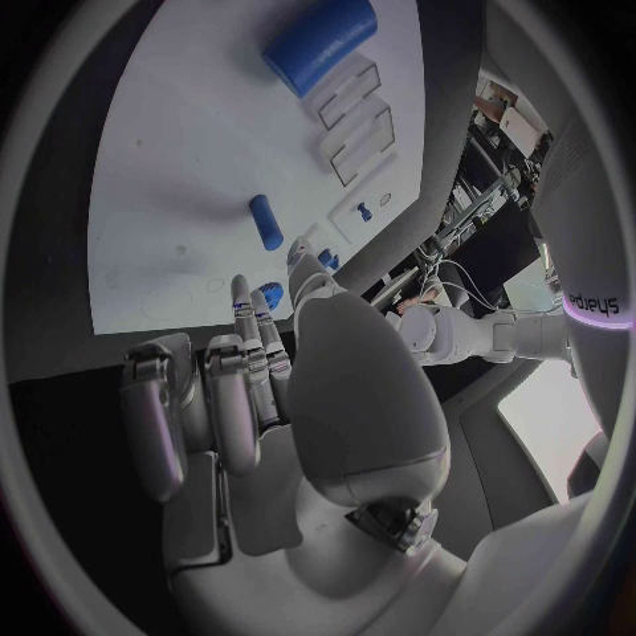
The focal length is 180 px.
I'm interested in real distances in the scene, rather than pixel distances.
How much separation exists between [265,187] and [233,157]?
37mm

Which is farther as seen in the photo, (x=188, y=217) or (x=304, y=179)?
(x=304, y=179)

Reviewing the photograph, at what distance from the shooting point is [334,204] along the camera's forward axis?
203 millimetres

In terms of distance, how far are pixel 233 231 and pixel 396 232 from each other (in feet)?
1.281

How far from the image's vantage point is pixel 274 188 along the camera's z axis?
139mm

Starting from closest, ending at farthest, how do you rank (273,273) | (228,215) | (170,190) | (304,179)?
(170,190) → (228,215) → (304,179) → (273,273)

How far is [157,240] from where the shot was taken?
0.101 metres

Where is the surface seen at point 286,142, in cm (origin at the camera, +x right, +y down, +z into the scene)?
(-2.1, -11.0, 11.4)

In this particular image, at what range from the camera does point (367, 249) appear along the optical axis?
38.8 centimetres

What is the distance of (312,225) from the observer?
0.214 meters

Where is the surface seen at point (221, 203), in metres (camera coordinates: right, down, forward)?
(-0.070, -0.071, 0.116)

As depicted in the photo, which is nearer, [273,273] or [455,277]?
[273,273]

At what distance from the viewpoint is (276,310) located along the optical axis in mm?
367

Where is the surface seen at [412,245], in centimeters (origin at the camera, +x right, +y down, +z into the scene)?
(36.3, -21.0, 57.2)

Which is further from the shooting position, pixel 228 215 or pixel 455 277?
pixel 455 277

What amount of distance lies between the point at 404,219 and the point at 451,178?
0.148 m

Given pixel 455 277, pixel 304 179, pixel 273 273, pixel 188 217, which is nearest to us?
pixel 188 217

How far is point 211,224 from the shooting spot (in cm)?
12.5

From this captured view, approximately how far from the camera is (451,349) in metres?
0.295

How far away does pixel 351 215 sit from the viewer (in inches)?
9.15

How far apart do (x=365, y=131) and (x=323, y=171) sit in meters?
0.052

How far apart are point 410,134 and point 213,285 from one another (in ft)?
0.914
